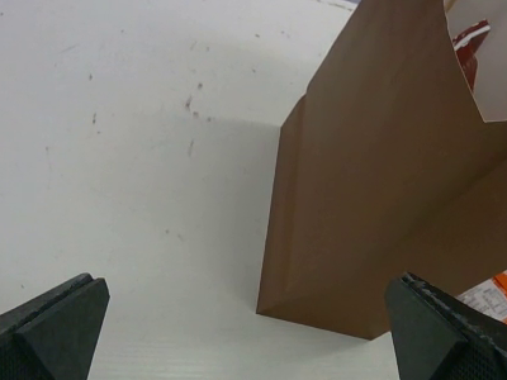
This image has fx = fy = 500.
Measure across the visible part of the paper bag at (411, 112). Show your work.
True size ≈ 20.3 cm
Opposite edges: (357, 8), (495, 272)
Size in pixels = √((495 - 357)² + (272 - 8)²) = 298 px
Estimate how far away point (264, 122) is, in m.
0.517
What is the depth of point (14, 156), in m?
0.410
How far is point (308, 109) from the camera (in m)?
0.427
